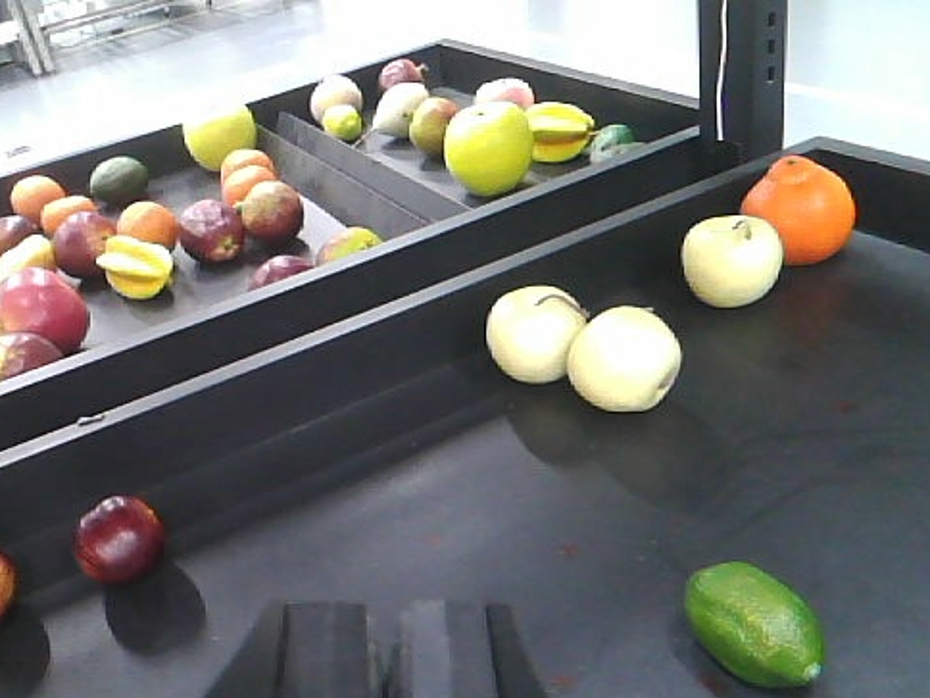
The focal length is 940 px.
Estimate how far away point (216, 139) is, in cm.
142.2
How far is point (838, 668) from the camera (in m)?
0.520
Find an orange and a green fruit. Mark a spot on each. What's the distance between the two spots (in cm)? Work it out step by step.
Orange: pixel (800, 197), depth ≈ 85.1 cm
Green fruit: pixel (752, 623), depth ≈ 50.3 cm
Difference across the image ≈ 35.3 cm
Depth difference = 85.1 - 50.3 = 34.8 cm
Total distance = √(difference across the image² + depth difference²) = √(35.3² + 34.8²) = 49.6 cm
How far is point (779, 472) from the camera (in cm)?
66.5
